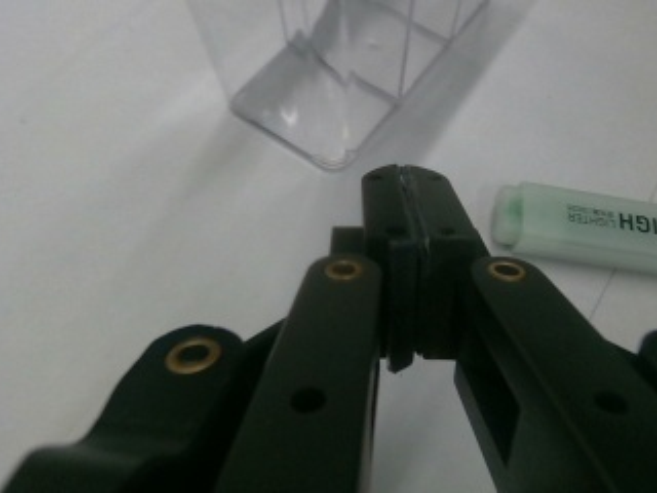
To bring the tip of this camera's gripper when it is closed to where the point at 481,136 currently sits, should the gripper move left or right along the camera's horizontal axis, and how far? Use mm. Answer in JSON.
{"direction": "right", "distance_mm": 47}

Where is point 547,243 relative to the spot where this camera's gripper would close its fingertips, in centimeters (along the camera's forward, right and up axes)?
(3.9, 6.0, -0.4)

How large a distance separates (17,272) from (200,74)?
102 millimetres

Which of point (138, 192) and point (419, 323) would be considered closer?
point (419, 323)

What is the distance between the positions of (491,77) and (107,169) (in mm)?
160

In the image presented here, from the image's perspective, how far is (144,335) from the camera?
0.15 meters

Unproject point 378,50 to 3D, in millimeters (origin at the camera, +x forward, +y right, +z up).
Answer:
(194, 22, 86)

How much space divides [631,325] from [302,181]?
4.96 inches

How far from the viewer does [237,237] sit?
6.41 inches

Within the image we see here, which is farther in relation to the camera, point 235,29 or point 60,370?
point 235,29

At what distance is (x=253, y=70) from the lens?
192mm

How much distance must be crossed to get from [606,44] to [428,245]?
175mm

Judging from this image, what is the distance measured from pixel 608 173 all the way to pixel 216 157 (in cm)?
15.3

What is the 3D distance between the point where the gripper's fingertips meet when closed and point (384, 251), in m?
0.02

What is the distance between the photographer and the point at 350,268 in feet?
0.27

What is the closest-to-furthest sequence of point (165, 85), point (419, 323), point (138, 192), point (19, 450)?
point (419, 323) < point (19, 450) < point (138, 192) < point (165, 85)

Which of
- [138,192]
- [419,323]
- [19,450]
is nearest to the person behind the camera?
[419,323]

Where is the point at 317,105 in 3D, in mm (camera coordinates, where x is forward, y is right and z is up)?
(182, -4, 57)

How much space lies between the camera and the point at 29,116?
19.1cm

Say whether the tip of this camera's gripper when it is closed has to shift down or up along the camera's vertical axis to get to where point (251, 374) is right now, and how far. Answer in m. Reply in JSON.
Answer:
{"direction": "down", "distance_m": 0.024}

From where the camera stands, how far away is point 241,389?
0.06m

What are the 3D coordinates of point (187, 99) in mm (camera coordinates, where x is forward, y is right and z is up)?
(190, -57, 61)

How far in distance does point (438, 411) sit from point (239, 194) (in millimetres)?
103

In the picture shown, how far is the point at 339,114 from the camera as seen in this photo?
0.590 ft

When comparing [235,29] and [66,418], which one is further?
[235,29]

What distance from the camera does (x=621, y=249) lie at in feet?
0.46

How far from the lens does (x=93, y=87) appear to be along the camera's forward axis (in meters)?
0.20
